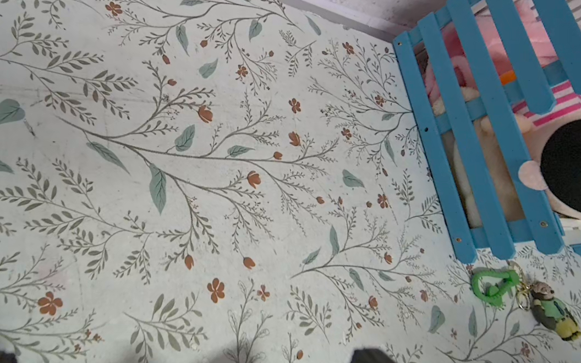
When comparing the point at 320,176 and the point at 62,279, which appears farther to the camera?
the point at 320,176

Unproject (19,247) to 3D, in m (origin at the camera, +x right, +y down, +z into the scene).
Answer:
(-0.185, 0.044, 0.220)

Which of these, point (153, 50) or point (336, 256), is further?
point (336, 256)

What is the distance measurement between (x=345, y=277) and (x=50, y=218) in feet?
0.922

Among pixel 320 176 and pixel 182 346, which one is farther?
pixel 320 176

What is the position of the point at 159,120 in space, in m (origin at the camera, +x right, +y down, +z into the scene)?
(-0.120, -0.052, 0.316)

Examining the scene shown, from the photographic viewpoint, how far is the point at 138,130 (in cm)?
30.1

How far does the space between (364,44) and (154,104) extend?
0.343m

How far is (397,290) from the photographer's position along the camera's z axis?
43.7 cm

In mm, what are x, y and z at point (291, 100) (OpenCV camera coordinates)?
(-3, -87, 429)

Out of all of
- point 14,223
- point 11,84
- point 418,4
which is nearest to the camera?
point 14,223

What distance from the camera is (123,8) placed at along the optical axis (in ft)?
1.071

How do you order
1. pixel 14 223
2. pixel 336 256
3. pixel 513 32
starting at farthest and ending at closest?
pixel 513 32 → pixel 336 256 → pixel 14 223

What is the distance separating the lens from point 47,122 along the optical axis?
0.253 meters

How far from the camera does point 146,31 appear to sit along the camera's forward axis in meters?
0.335

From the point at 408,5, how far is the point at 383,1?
4.4cm

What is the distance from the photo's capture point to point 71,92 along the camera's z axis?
271 millimetres

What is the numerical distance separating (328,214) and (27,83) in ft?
1.012

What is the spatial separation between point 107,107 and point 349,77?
0.322 metres

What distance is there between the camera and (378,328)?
0.405m

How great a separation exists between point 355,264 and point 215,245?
16.0cm

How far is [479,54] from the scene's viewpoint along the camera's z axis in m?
0.503

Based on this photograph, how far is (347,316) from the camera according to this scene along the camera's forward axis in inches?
15.14
